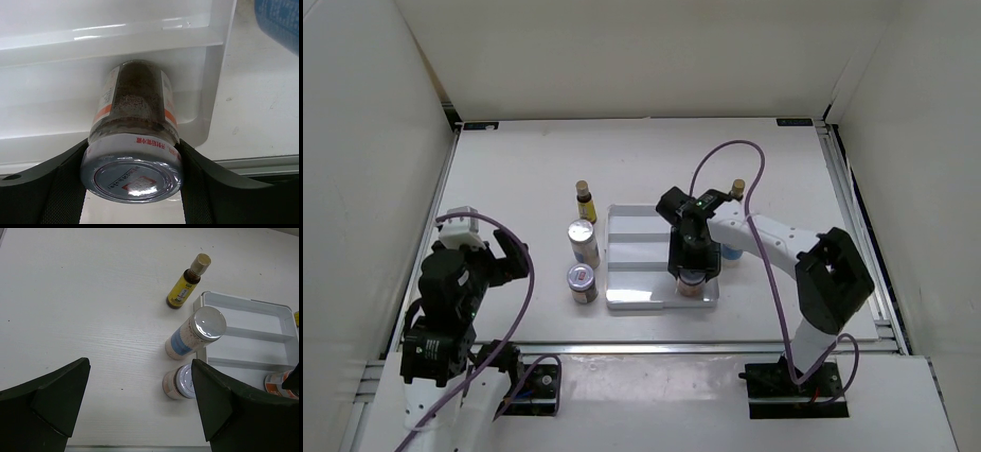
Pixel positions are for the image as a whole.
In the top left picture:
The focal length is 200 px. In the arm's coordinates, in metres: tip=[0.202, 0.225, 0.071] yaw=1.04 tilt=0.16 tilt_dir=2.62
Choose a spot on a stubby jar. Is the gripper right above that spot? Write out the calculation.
Stubby jar: pixel (133, 103)
Spot straight below the gripper: (135, 143)
Offset right in the image ≈ -0.001 m
Offset up in the image ≈ 0.037 m
Image right, in the arm's axes = (cos(yaw), sin(yaw)) = (cos(1.04), sin(1.04)) = (0.506, 0.862)
Image up, in the arm's axes = (-sin(yaw), cos(yaw)) = (-0.862, 0.506)
Move = offset right · image right + offset up · image up = -0.001 · (0.506, 0.862) + 0.037 · (-0.862, 0.506) = (-0.032, 0.018) m
New position = tip + move = (0.202, 0.225) + (-0.032, 0.018) = (0.170, 0.243) m
Length of the move = √((-0.032)² + 0.018²) = 0.037 m
Lined up (within 0.02 m)? 0.037 ≥ 0.02, so no
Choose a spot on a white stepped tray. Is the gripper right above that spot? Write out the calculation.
White stepped tray: pixel (44, 64)
Spot straight below the gripper: (135, 143)
Offset right in the image ≈ -0.080 m
Offset up in the image ≈ 0.038 m
Image right, in the arm's axes = (cos(yaw), sin(yaw)) = (cos(1.04), sin(1.04)) = (0.506, 0.862)
Image up, in the arm's axes = (-sin(yaw), cos(yaw)) = (-0.862, 0.506)
Move = offset right · image right + offset up · image up = -0.080 · (0.506, 0.862) + 0.038 · (-0.862, 0.506) = (-0.073, -0.050) m
New position = tip + move = (0.202, 0.225) + (-0.073, -0.050) = (0.129, 0.175) m
Length of the move = √((-0.073)² + (-0.050)²) = 0.088 m
Lined up (within 0.02 m)? 0.088 ≥ 0.02, so no
